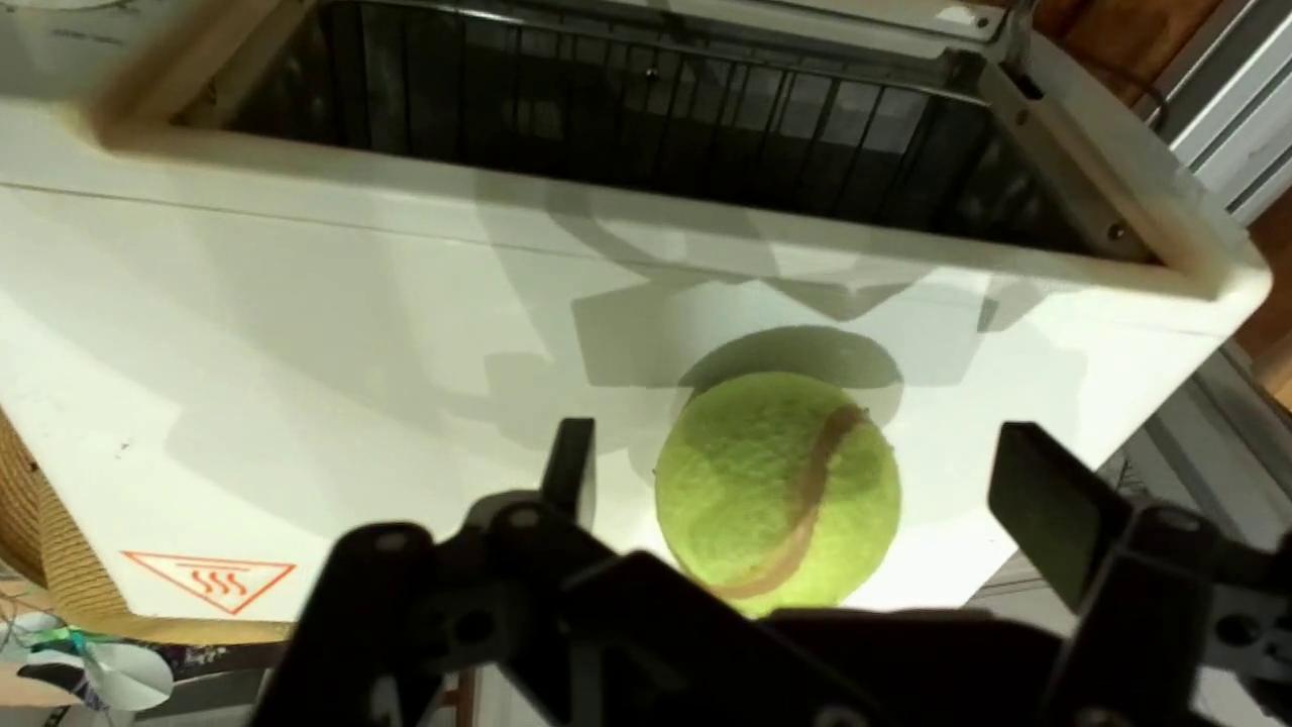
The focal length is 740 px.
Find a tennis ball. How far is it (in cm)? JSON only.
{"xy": [778, 491], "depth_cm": 16.9}
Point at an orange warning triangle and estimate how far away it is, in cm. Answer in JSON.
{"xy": [226, 582], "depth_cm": 26.5}
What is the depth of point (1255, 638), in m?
0.11
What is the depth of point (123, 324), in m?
0.18
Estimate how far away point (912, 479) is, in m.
0.26
